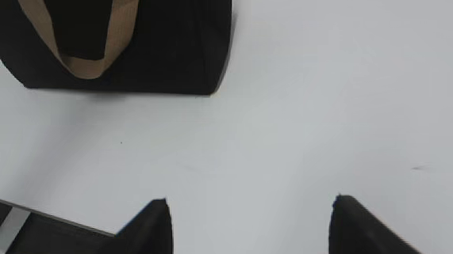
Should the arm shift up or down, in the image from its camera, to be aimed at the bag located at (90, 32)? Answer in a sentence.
The gripper should go up.
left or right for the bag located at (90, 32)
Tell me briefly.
Looks like left.
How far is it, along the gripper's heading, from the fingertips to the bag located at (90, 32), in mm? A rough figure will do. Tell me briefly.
Roughly 328 millimeters.
